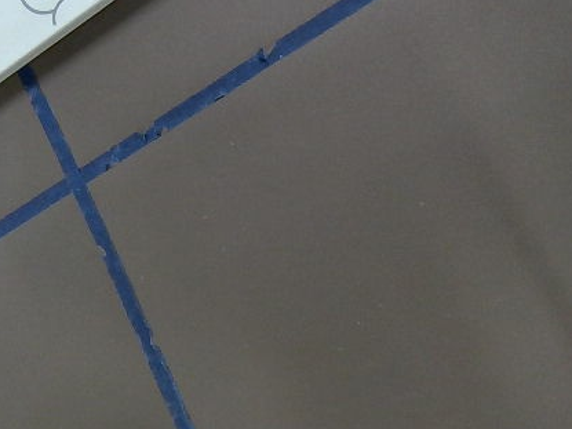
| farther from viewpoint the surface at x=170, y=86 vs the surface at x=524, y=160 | The surface at x=170, y=86 |
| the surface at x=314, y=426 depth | 32.1 centimetres |
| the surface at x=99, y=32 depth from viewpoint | 36.3 centimetres |
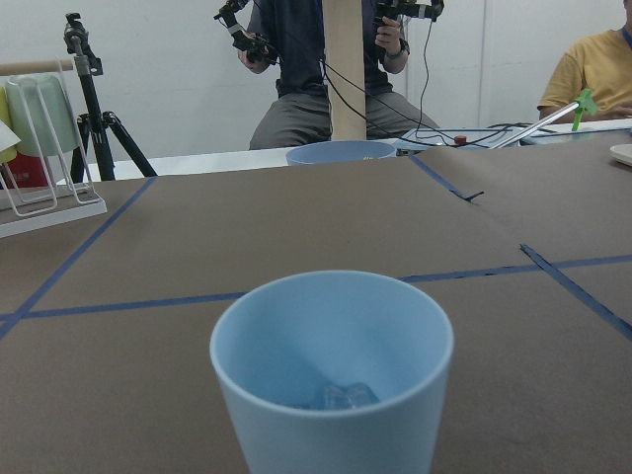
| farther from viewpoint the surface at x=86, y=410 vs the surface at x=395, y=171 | The surface at x=395, y=171 |
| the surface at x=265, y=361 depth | 17.7 centimetres |
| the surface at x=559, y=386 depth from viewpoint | 23.6 centimetres |
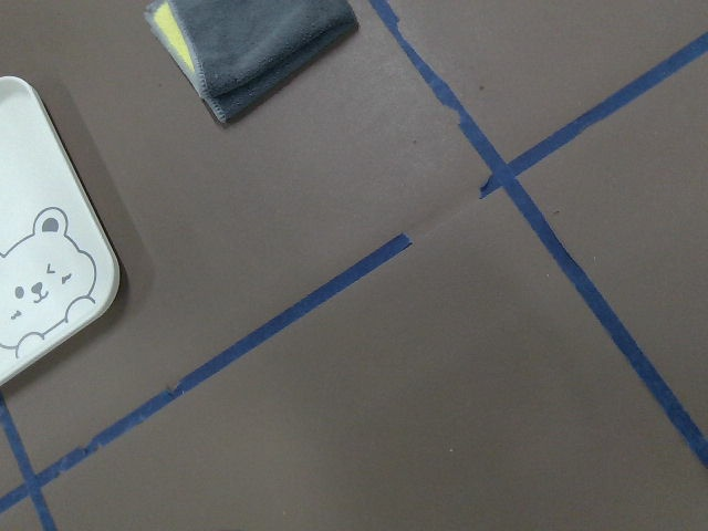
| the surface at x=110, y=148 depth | 39.4 centimetres |
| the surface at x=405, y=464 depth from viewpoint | 31.3 centimetres |
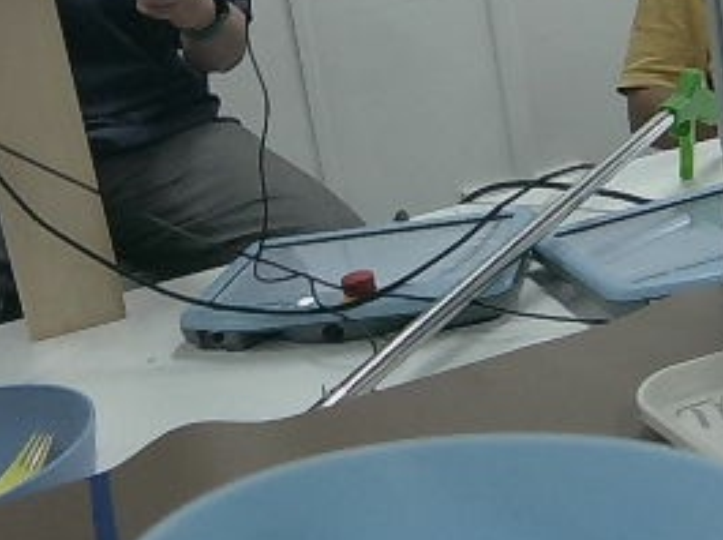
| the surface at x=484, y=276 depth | 102.1 centimetres |
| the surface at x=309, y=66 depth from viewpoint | 258.3 centimetres |
